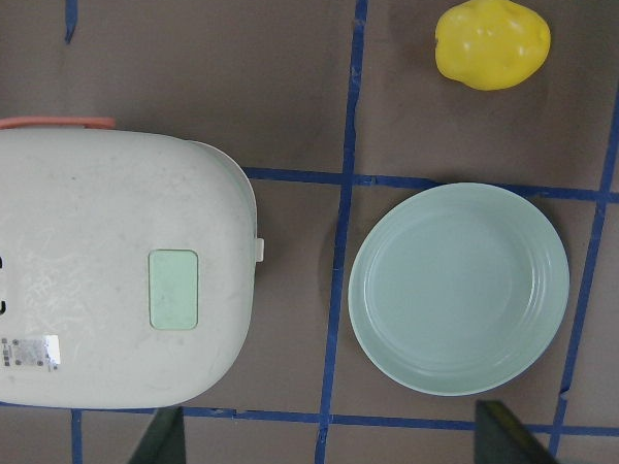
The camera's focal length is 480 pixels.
The move that takes the tool tip to the button @ (172, 268), in its own frame, is 0.08 metres left, 0.03 metres up and 0.10 metres forward.
